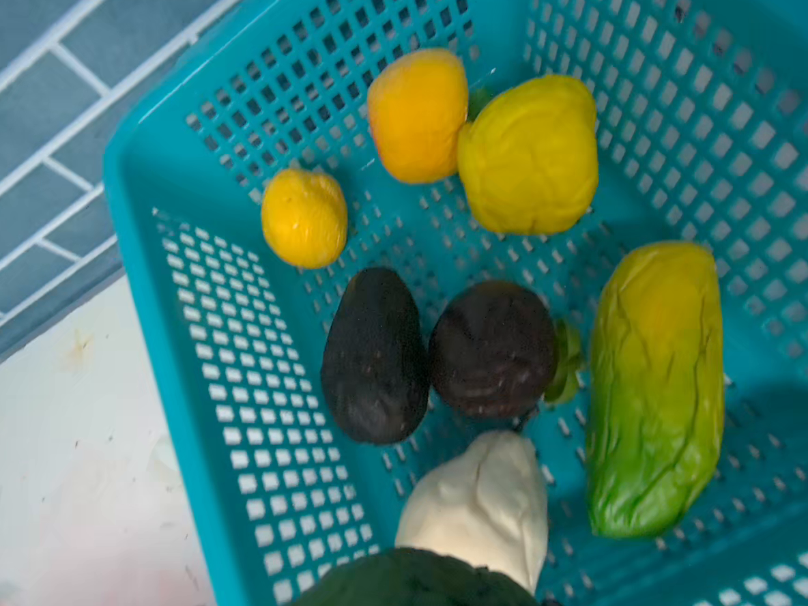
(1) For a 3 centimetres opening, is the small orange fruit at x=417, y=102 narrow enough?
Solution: no
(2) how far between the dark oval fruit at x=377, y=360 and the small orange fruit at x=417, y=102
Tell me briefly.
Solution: Roughly 13.1 centimetres in a straight line.
